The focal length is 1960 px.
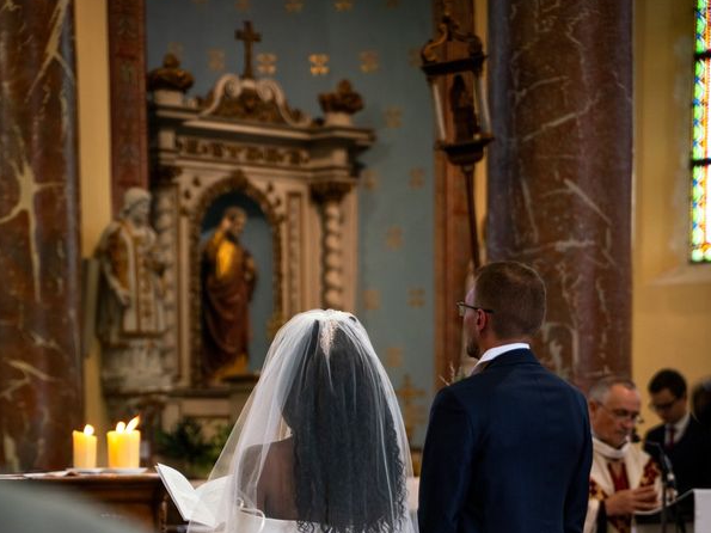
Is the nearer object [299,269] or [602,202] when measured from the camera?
[602,202]

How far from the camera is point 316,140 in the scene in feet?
68.8

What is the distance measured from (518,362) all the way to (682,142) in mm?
13401

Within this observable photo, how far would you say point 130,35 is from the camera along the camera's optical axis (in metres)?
18.1

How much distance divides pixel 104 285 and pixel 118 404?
1080 mm

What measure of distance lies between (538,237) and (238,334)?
11.1m

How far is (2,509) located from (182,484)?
421 centimetres

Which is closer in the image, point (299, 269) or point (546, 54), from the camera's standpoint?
point (546, 54)

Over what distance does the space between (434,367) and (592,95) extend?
39.1ft

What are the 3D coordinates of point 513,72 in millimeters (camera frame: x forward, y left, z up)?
(9748, -785, 967)

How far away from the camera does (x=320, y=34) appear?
21.6 m

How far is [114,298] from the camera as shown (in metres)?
16.6

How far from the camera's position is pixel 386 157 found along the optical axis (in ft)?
71.0

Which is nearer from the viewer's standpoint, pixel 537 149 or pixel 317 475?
pixel 317 475

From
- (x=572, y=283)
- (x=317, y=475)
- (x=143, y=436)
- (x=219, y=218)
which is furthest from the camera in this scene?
(x=219, y=218)

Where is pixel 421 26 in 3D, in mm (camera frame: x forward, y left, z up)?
(21777, -731, 2665)

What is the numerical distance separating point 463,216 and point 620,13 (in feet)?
37.5

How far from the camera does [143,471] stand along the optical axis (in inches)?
267

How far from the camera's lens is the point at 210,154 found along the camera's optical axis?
20.1 metres

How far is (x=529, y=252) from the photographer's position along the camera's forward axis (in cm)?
958

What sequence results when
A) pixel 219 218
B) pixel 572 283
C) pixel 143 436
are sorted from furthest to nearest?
pixel 219 218, pixel 143 436, pixel 572 283

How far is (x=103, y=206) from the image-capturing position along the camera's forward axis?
17369mm

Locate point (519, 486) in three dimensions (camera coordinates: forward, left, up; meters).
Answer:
(5.10, -0.43, -0.58)
